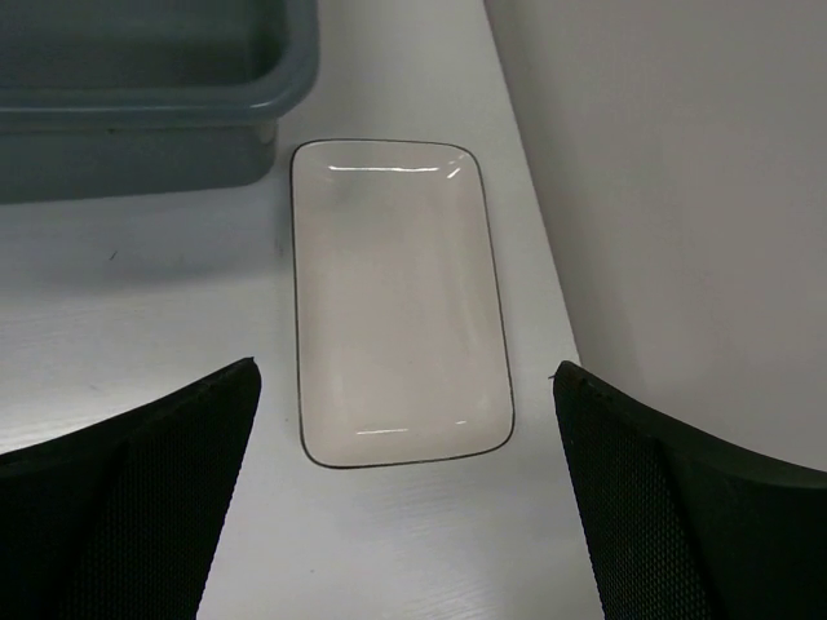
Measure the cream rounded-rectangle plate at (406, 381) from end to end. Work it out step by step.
Physical span ≈ 26.7 cm
Opposite edges: (392, 142), (409, 461)
Span in pixels = √((409 − 392)² + (461 − 142)²) = 319 px
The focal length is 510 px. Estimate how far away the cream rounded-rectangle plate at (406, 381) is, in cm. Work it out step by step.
Distance = focal length × physical span ÷ span in pixels = 510 × 26.7 ÷ 319 = 42.7 cm
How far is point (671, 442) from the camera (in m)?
0.09
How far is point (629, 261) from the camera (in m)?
0.39
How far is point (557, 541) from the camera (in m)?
0.39
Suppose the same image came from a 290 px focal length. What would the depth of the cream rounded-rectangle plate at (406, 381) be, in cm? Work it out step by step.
Distance = focal length × physical span ÷ span in pixels = 290 × 26.7 ÷ 319 = 24.3 cm
